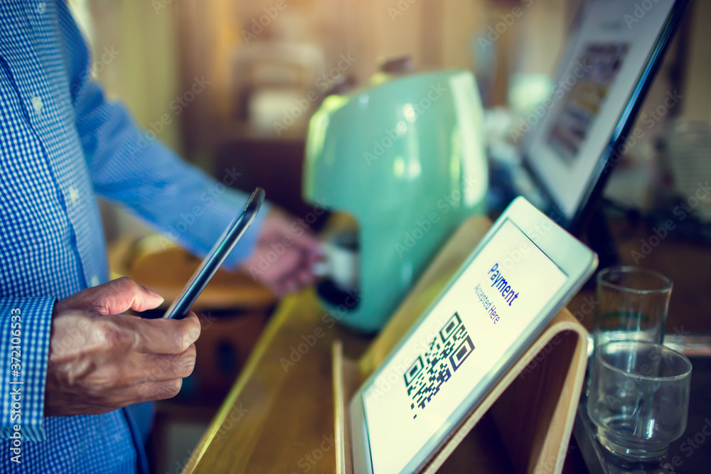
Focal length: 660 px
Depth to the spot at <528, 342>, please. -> Relative to the camera, the spot at <528, 342> sits at a depth of 16.9 in.
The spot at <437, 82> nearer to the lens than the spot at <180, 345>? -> No.
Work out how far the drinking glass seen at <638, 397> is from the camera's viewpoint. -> The photo places the drinking glass seen at <638, 397> at a depth of 19.9 in.
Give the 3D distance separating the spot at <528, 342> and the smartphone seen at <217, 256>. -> Taking depth into account, the spot at <528, 342> and the smartphone seen at <217, 256> are 9.3 in apart.
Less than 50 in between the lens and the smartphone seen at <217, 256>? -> Yes.
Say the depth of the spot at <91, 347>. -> The spot at <91, 347> sits 18.4 in from the camera.
